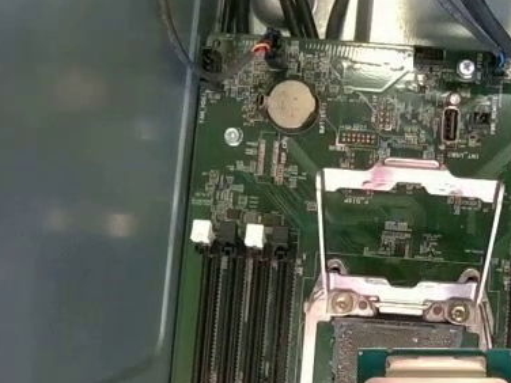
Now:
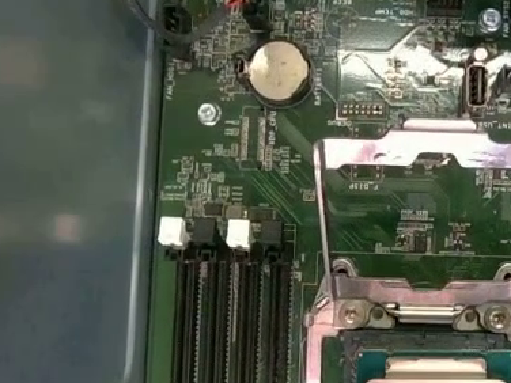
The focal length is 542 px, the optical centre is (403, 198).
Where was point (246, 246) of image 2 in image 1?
[260, 246]
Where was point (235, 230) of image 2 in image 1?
[252, 232]
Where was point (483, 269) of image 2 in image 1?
[449, 272]
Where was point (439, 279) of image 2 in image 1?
[413, 279]
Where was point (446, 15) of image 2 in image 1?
[430, 64]
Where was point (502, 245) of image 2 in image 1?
[465, 253]
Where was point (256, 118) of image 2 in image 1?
[271, 141]
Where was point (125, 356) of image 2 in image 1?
[159, 329]
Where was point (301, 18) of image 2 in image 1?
[311, 61]
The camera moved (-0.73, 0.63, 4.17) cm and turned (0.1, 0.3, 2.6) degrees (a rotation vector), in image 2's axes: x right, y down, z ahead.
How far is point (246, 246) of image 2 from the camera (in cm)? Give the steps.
Match in image 1: (260, 246)
Lens distortion: small
Corrected for the turn = (260, 246) rotated by (-0.1, -0.3, -2.6) degrees = (259, 254)
Shift in x = 259 − 246 = 13 px
Pixels from centre = 259 − 403 = -144 px
Depth = (focal length × move right − pixels from centre × move ahead) ÷ shift = (542 × (-0.73) − (-144) × 4.17) ÷ 13 = (-395.66 − (-600.48)) ÷ 13 = 204.82 ÷ 13 = 15.8 cm
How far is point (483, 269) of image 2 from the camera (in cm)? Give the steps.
Match in image 1: (449, 272)
Lens distortion: small
Corrected for the turn = (449, 272) rotated by (-0.1, -0.3, -2.6) degrees = (449, 271)
Shift in x = 449 − 483 = -34 px
Pixels from centre = 449 − 403 = 46 px
Depth = (focal length × move right − pixels from centre × move ahead) ÷ shift = (542 × (-0.73) − 46 × 4.17) ÷ (-34) = (-395.66 − 191.82) ÷ (-34) = -587.48 ÷ (-34) = 17.3 cm
